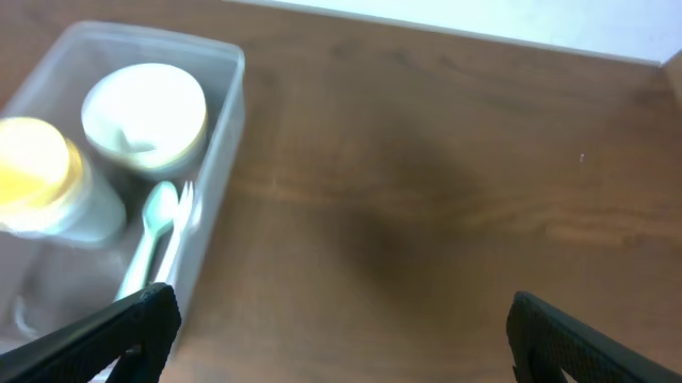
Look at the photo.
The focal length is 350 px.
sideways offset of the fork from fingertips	0.167 m left
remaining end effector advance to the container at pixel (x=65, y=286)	0.187 m
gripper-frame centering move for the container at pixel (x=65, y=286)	0.263 m left, 0.150 m down
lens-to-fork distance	0.365 m
